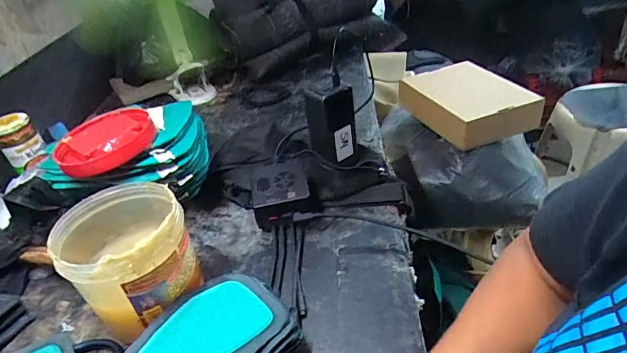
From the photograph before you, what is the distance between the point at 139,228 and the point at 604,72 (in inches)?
71.51

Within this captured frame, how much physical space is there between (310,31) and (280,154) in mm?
363

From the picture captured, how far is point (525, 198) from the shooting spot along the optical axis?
34.78 inches

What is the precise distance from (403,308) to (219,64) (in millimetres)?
741

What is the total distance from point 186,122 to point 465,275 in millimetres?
700

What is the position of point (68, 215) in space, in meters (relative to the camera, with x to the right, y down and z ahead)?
(-0.250, 0.040, 0.427)

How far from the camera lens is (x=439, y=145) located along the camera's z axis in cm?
92.9

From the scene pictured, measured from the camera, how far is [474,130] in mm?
865

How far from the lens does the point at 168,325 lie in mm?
390

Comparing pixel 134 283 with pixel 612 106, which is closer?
pixel 134 283

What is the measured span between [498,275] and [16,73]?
0.849 metres

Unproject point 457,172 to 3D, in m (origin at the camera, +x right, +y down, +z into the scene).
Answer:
(0.313, -0.009, 0.906)

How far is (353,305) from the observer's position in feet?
1.449

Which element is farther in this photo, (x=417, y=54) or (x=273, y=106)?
(x=417, y=54)

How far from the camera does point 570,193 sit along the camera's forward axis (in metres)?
0.315

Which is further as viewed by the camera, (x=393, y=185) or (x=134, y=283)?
(x=393, y=185)

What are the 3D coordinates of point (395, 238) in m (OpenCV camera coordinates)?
(0.101, 0.075, 0.510)

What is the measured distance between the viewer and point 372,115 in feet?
2.427

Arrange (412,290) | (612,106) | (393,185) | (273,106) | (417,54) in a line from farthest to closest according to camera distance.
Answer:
(417,54)
(612,106)
(273,106)
(393,185)
(412,290)

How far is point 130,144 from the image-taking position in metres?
0.505

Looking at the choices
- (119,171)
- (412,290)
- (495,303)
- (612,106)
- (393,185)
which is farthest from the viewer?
(612,106)

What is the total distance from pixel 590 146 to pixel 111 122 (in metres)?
1.010

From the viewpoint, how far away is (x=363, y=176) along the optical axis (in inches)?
22.66
